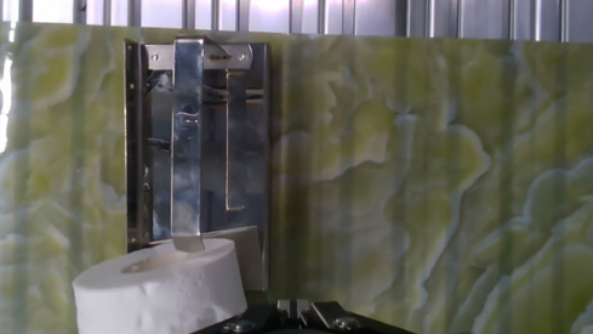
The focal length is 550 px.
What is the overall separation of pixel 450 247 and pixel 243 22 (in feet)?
0.75

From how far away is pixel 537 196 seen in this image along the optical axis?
16.07 inches

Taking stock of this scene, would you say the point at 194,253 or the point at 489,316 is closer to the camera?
the point at 194,253

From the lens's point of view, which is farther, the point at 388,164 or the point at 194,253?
the point at 388,164

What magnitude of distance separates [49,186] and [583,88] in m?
0.40

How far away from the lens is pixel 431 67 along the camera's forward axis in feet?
1.33

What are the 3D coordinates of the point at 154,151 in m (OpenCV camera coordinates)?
(-0.103, -0.011, 0.400)

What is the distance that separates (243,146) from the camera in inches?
15.75

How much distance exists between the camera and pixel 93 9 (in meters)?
0.41

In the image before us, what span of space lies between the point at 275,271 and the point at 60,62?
0.721 ft

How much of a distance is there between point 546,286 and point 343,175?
0.17 m

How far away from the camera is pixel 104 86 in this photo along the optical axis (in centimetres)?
40.4

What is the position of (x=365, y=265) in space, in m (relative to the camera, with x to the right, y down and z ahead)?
(0.051, 0.073, 0.408)

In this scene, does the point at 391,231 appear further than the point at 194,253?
Yes

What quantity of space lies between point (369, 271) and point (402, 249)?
0.096 ft

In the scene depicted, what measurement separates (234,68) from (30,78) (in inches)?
5.87

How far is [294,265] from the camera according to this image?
408 millimetres

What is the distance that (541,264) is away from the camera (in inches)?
16.10

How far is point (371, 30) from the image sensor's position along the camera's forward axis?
1.343 ft

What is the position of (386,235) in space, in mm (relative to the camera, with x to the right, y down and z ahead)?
(67, 51, 408)

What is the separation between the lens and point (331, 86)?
0.41 metres
